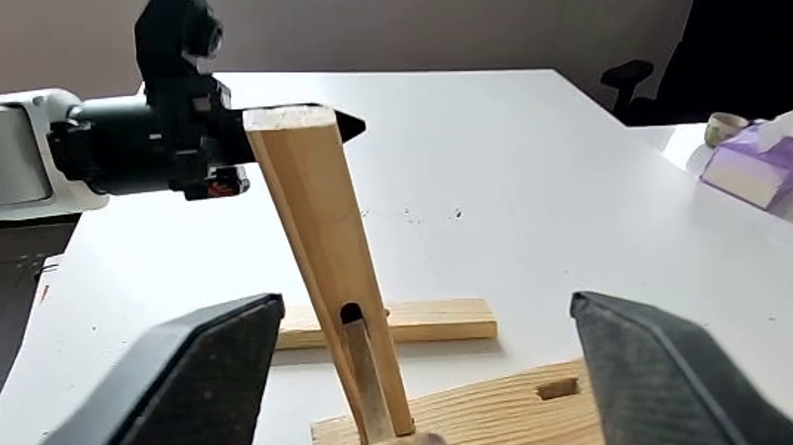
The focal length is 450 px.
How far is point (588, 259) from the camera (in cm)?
50.4
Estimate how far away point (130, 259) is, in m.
0.450
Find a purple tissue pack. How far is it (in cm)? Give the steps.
Position in the image: (759, 164)
Edge pixels: (731, 138), (792, 189)
Apparent span = √((792 - 731)² + (189 - 138)²) = 80 px
True span ≈ 10.5 cm
Depth = focal length × true span / apparent span = 450 × 10.5 / 80 = 59.1 cm
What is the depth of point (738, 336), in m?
0.434
